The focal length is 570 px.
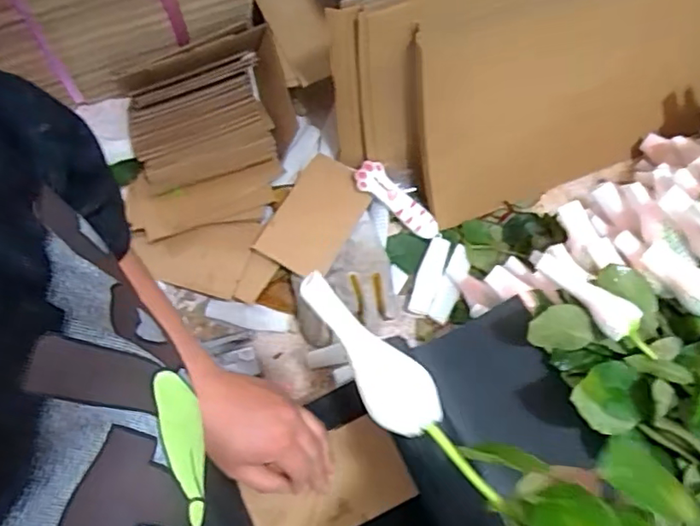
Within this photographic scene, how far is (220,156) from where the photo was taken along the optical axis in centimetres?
62.7

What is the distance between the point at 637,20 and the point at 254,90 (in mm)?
419

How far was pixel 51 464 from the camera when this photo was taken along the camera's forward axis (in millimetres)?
218

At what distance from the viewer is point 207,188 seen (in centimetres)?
62.1

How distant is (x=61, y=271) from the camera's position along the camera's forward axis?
26.2 centimetres

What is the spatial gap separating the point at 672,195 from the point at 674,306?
9.7 cm

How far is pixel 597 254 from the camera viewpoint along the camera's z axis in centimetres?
50.6

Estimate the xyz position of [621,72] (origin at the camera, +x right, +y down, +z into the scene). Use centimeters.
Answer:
(29.7, -20.9, 62.9)

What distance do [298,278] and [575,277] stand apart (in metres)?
0.268

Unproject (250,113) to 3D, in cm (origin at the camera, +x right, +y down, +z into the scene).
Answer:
(-11.1, -16.8, 64.2)

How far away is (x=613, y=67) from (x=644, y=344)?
0.321 metres

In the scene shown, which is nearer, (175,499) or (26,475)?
(26,475)

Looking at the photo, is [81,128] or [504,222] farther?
[504,222]

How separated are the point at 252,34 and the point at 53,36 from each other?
203mm

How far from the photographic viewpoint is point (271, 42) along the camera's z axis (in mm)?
637

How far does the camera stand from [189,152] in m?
0.625

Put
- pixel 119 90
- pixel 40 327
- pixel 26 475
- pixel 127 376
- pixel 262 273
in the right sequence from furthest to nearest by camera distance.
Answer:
pixel 119 90
pixel 262 273
pixel 127 376
pixel 40 327
pixel 26 475

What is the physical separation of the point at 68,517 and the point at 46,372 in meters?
0.058

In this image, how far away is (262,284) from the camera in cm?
58.7

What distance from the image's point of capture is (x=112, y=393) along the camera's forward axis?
25.3 centimetres

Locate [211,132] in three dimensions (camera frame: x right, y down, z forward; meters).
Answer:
(-0.153, -0.144, 0.632)

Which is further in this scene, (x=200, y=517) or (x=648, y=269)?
(x=648, y=269)

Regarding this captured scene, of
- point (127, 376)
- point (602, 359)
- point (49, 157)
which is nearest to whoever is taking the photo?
point (127, 376)
